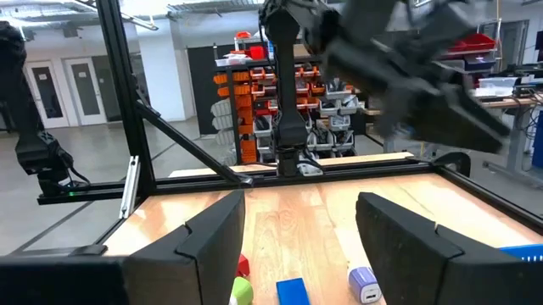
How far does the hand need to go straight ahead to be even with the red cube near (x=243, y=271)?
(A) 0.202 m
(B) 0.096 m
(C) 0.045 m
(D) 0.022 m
A
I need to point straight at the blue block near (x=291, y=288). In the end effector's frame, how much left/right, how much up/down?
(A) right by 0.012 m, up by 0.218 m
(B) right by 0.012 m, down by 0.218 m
B
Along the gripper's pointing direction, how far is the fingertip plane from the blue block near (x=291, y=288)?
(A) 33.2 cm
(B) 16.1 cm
B
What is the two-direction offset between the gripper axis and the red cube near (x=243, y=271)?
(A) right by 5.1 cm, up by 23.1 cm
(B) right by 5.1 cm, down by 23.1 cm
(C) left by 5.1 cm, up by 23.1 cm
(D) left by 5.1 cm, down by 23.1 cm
D
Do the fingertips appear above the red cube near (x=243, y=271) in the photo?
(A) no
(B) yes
B
